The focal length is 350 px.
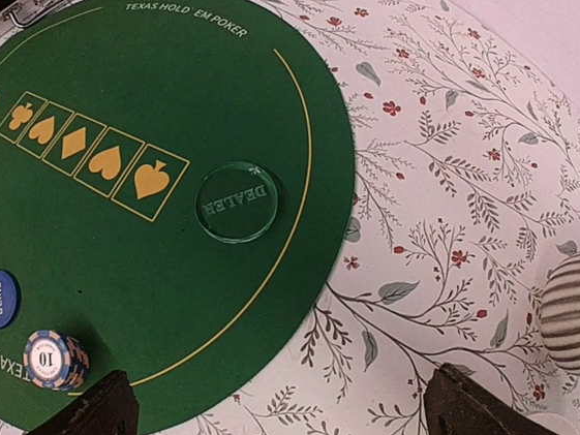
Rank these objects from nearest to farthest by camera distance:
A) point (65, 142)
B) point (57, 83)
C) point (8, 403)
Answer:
1. point (8, 403)
2. point (65, 142)
3. point (57, 83)

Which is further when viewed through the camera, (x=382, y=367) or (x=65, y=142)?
(x=65, y=142)

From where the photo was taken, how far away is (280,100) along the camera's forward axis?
11.40 inches

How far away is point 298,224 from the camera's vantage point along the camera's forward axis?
0.251 metres

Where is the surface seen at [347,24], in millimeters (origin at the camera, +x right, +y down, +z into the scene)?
(64, -207, 336)

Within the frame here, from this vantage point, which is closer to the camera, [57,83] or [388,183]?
[388,183]

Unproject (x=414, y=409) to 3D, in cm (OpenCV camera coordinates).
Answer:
(8.7, 13.3, 21.0)

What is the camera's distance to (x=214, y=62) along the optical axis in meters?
0.303

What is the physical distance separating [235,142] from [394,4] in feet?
0.894

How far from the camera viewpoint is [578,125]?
1.037 ft

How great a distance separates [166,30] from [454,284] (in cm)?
36.1

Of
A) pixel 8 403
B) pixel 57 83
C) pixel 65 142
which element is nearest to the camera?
pixel 8 403

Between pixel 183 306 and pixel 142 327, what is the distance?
3.3 cm

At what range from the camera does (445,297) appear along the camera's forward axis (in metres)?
0.240

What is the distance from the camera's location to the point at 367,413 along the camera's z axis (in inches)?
8.20

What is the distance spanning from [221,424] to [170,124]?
233 millimetres

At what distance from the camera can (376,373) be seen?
0.219 metres

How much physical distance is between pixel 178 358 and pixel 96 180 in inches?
6.06

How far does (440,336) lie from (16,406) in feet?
1.067

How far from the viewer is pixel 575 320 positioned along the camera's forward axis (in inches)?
7.16

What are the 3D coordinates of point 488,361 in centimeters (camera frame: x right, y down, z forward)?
(15.1, 10.8, 22.3)

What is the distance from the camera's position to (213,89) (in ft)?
0.955

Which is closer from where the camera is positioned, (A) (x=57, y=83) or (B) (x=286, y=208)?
(B) (x=286, y=208)
